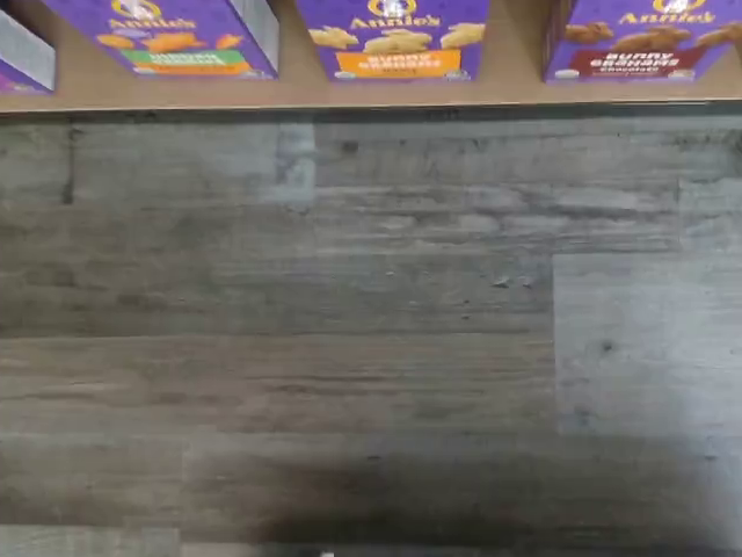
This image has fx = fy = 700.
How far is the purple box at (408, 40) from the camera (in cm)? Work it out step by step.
True size ≈ 13.6 cm
Edge pixels: (312, 40), (482, 40)
Size in the image = 482 − 312 = 170 px
Distance = focal length × true size / size in the image = 700 × 13.6 / 170 = 56.0 cm
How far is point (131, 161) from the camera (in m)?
0.755
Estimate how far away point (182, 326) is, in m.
0.741
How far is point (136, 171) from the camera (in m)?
0.754
